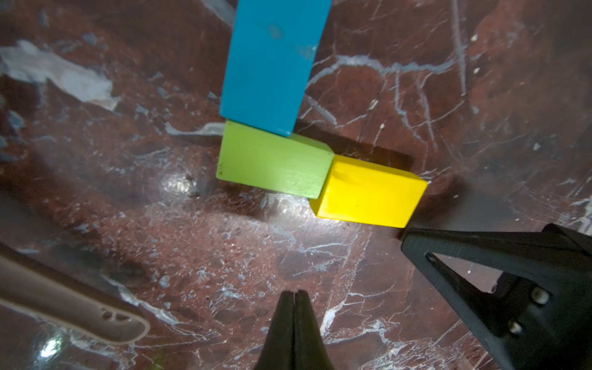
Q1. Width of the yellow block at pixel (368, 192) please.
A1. Something like 3.1 cm.

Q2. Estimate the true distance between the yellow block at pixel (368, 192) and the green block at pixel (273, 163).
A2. About 5.2 cm apart.

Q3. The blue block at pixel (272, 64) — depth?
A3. 7.4 cm, roughly.

